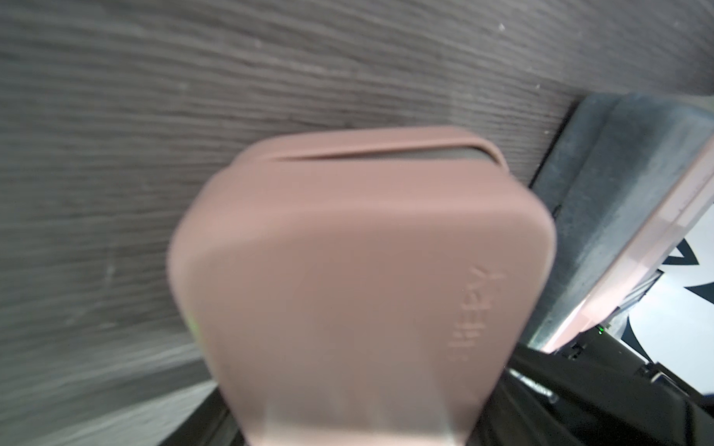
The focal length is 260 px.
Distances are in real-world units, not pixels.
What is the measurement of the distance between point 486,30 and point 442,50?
15mm

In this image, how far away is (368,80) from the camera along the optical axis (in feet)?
0.200

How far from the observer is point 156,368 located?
7.7 cm

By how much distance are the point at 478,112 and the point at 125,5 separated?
85 mm

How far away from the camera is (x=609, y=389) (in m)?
0.089

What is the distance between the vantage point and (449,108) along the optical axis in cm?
7.5

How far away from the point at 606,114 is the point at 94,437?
19.7 centimetres

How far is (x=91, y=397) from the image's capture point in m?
0.072

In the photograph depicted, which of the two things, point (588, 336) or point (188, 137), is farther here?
point (588, 336)

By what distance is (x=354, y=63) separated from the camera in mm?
58

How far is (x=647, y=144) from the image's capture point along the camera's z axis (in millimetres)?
86

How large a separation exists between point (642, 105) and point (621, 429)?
0.100 metres

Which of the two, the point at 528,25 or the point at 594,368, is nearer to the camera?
the point at 528,25

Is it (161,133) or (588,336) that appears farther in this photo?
(588,336)

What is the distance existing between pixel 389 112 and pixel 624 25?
102 mm

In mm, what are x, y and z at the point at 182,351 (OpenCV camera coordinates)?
(-52, 36, 78)

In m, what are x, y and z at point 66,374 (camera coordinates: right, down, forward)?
(-0.072, 0.035, 0.066)

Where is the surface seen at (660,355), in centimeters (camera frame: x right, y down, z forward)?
(62.6, 25.6, 53.7)

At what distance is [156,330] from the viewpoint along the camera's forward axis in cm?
7.1

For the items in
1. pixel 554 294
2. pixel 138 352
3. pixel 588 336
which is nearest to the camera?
pixel 138 352

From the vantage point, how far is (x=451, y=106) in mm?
75

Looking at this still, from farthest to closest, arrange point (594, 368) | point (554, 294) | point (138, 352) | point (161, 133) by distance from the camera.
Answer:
point (554, 294), point (594, 368), point (138, 352), point (161, 133)

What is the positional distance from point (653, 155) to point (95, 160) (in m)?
0.155
